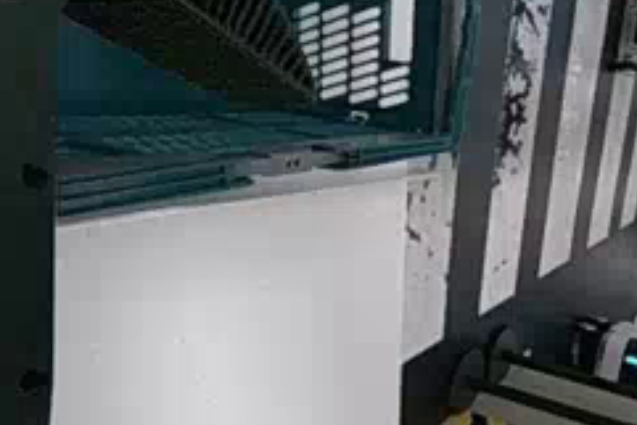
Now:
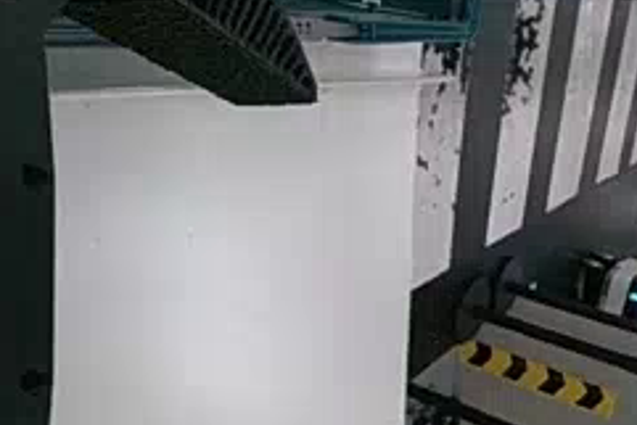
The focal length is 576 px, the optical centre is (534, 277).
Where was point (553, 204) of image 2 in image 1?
[545, 270]
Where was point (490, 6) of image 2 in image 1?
[478, 86]
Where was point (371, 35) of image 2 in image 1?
[358, 160]
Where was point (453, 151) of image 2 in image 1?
[444, 224]
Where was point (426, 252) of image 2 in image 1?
[418, 324]
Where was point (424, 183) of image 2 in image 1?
[415, 255]
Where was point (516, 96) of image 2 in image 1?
[506, 168]
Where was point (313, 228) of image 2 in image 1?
[303, 325]
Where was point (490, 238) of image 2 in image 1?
[483, 307]
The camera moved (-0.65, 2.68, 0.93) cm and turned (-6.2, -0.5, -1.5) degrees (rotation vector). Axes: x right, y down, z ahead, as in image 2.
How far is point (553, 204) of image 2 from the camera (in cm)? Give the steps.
Match in image 1: (545, 270)
Lens distortion: small
Without the rotation = (545, 270) rotated by (6.2, 0.5, 1.5) degrees = (551, 208)
Parallax in y = 208 - 204 = 4 px, too small to triangulate
Estimated depth ~ 345.5 cm
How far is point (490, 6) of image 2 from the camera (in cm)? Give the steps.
Match in image 1: (478, 86)
Lens distortion: small
Without the rotation = (478, 86) rotated by (6.2, 0.5, 1.5) degrees = (487, 13)
Parallax in y = 13 - 6 = 7 px, too small to triangulate
Estimated depth ~ 213.8 cm
